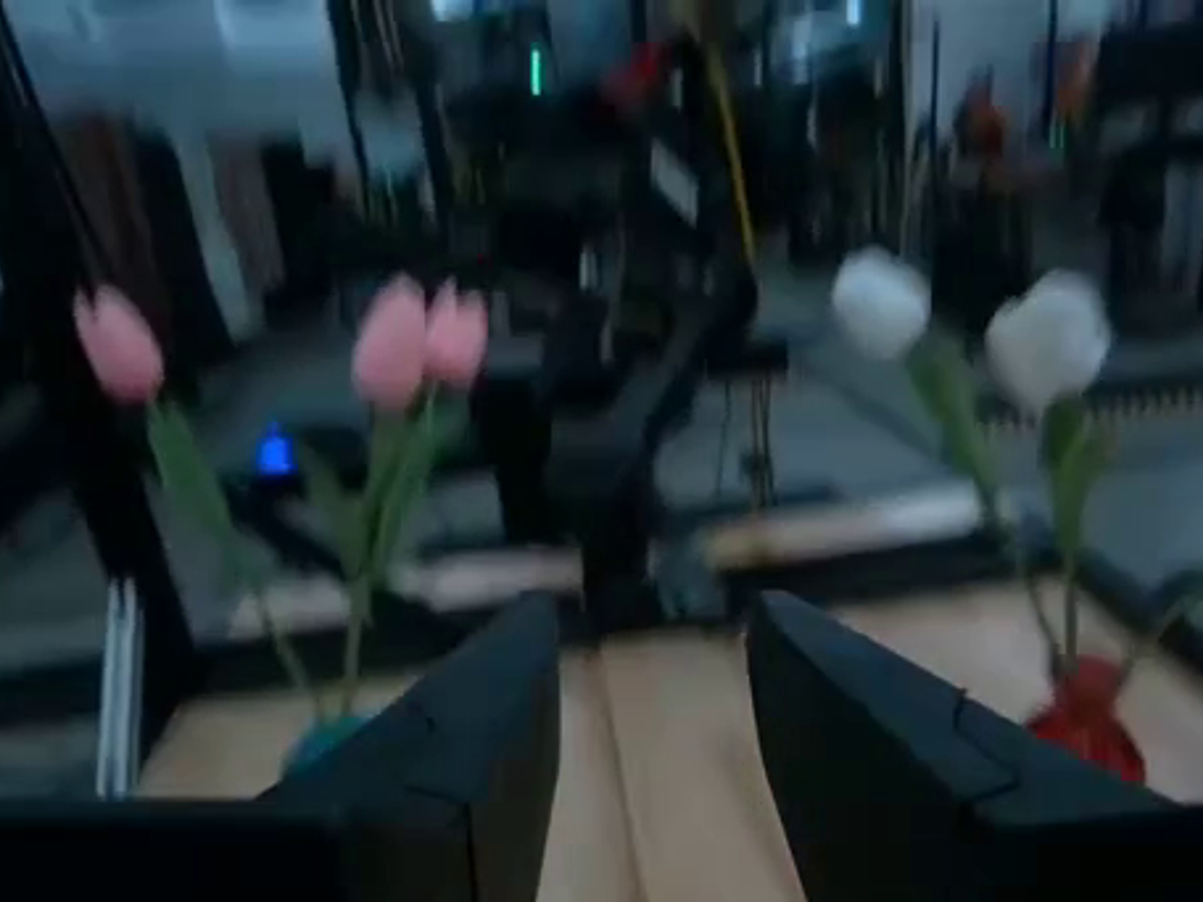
estimated 3D distance, the red vase at <1080, 723> to the white flower at <1051, 330>: 22.7 cm
the pink flower at <117, 341> maximum length: 5.9 cm
true width of the pink flower at <117, 341>: 3.4 cm
the white flower at <1051, 330> depth estimate: 28.5 cm
d(the pink flower at <117, 341>, the pink tulip at <389, 367>): 16.1 cm
